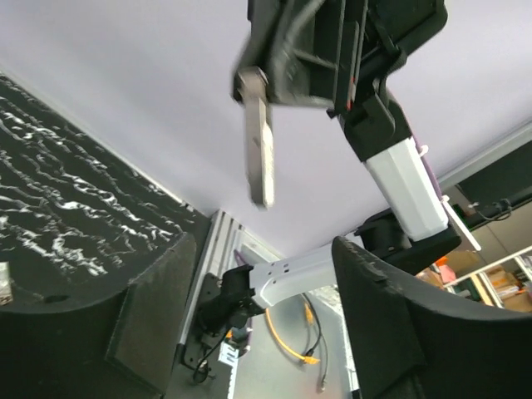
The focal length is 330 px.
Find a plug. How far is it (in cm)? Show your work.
Pixel: (259, 141)
Endpoints: (252, 66), (264, 207)
Size in pixels = √((264 - 252)² + (207 - 66)²) = 142 px
Real size ≈ 6.2 cm
Distance = focal length × real size / size in pixels = 330 × 6.2 / 142 = 14.4 cm
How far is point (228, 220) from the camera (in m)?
0.865
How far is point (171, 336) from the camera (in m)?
0.113
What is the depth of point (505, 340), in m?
0.045
